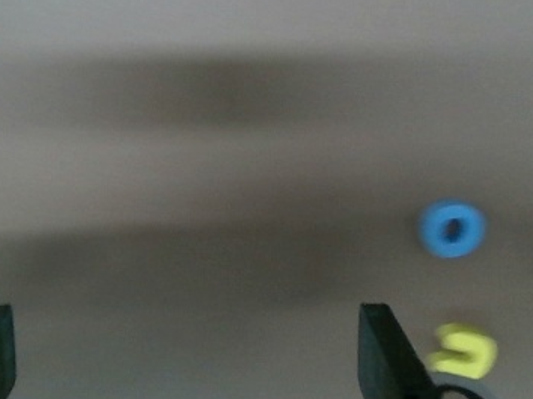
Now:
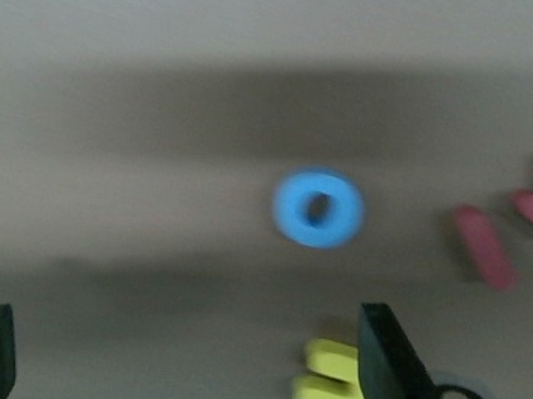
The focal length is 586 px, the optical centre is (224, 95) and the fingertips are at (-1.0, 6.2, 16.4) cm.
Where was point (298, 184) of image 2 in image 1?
[437, 213]
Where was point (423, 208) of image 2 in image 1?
[525, 223]
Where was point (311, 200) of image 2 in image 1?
[447, 224]
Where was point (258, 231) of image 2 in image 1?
[402, 248]
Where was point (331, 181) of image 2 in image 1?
[463, 209]
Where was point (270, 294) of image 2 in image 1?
[413, 294]
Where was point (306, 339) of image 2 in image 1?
[437, 325]
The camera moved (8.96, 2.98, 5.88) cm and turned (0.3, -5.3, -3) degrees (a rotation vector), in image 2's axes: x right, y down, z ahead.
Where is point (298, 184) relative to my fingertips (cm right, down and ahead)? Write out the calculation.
Match in image 1: (437, 213)
Lens distortion: small
With the camera's turn undone = (437, 213) rotated by (-0.3, 5.3, 3) degrees = (494, 234)
Disparity in x = 494 - 298 = 196 px
Pixels from centre = 494 - 224 = 270 px
Depth = (focal length · move right - pixels from centre · move ahead) / disparity = (586 · 8.96 - 270 · 5.88) / 196 = (5250.56 - 1587.6) / 196 = 3662.96 / 196 = 18.7 cm
Right of the camera = (x - centre x) · depth / focal length = (298 - 224) · 18.7 / 586 = 2.4 cm
Down from the camera = (y - centre y) · depth / focal length = (184 - 95) · 18.7 / 586 = 2.8 cm
Offset = (right, down, depth) - fingertips = (2.4, 2.8, 18.7) - (-1.0, 6.2, 16.4) = (3.4, -3.4, 2.3) cm
Between the fingers? no
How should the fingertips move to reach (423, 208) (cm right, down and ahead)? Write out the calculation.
Match in image 1: (525, 223)
Lens distortion: small
With the camera's turn undone = (525, 223) rotated by (-0.3, 5.3, 3) degrees = (590, 251)
Disparity in x = 590 - 423 = 167 px
Pixels from centre = 590 - 224 = 366 px
Depth = (focal length · move right - pixels from centre · move ahead) / disparity = (586 · 8.96 - 366 · 5.88) / 167 = (5250.56 - 2152.08) / 167 = 3098.48 / 167 = 18.6 cm
Right of the camera = (x - centre x) · depth / focal length = (423 - 224) · 18.6 / 586 = 6.3 cm
Down from the camera = (y - centre y) · depth / focal length = (208 - 95) · 18.6 / 586 = 3.6 cm
Offset = (right, down, depth) - fingertips = (6.3, 3.6, 18.6) - (-1.0, 6.2, 16.4) = (7.3, -2.6, 2.2) cm
Between the fingers? no
